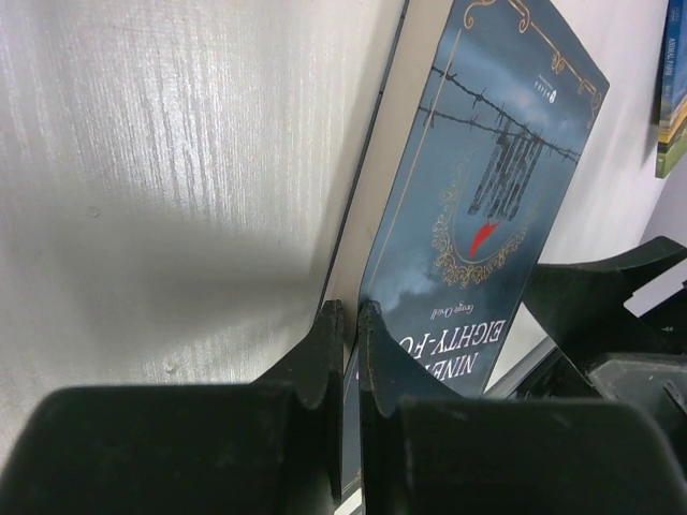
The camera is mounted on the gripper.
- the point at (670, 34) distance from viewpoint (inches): 12
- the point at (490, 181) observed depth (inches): 6
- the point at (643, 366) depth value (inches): 7
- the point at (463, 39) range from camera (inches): 5
